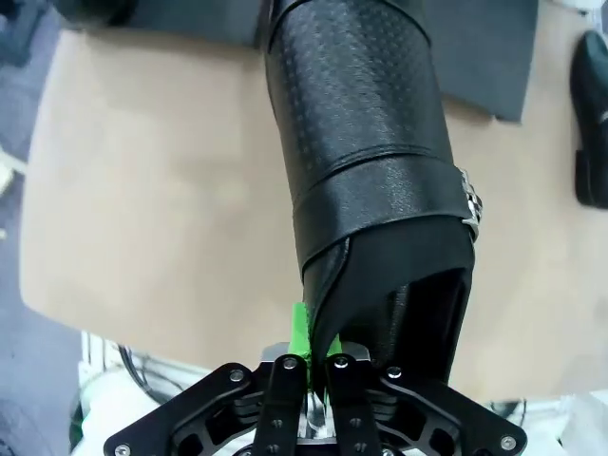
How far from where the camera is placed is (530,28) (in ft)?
0.805

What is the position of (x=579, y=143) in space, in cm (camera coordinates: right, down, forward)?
(38.2, -12.2, 35.2)

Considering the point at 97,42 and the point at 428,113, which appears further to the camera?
the point at 97,42

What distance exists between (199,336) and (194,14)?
0.318 m

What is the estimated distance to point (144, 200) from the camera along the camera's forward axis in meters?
0.328

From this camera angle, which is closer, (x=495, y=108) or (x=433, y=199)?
(x=433, y=199)

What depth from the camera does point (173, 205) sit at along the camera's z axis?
330mm

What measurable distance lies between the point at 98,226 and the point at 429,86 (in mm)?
346

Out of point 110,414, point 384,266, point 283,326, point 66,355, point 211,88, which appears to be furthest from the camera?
point 66,355

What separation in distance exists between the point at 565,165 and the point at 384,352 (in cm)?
40.2

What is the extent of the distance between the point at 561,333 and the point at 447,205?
45.7cm

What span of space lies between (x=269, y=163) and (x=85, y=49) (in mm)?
265

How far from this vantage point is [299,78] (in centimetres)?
12.0

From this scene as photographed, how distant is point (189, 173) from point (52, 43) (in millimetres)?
1485

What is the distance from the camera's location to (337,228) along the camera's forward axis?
4.13 inches

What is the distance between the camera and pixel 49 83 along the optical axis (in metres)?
0.301

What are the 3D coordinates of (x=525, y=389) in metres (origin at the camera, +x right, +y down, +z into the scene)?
(0.320, 0.226, 0.384)

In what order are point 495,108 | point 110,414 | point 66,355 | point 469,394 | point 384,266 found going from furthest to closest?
point 66,355, point 110,414, point 469,394, point 495,108, point 384,266

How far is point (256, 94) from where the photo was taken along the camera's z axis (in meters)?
0.322

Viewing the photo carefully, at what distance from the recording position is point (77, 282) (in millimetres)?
331

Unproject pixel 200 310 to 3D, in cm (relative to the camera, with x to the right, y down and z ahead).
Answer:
(-10.8, 8.2, 34.3)

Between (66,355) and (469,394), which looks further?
(66,355)

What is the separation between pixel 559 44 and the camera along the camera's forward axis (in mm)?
333
